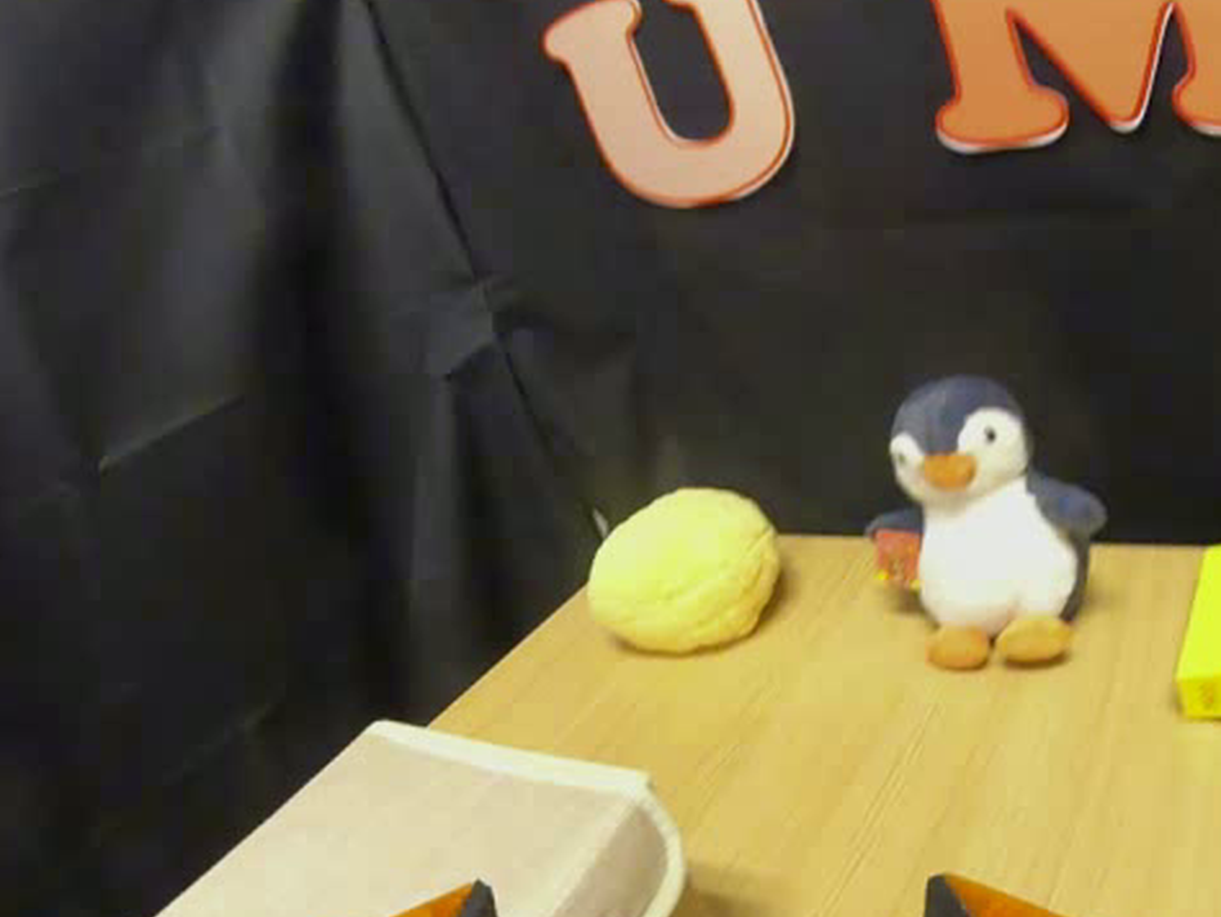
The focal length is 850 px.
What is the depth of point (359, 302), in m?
0.988
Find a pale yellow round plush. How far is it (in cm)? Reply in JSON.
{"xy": [683, 573], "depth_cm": 67.8}
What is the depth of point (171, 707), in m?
0.808
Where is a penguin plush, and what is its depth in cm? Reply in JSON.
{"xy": [1003, 521], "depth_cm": 57.7}
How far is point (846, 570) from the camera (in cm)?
77.9
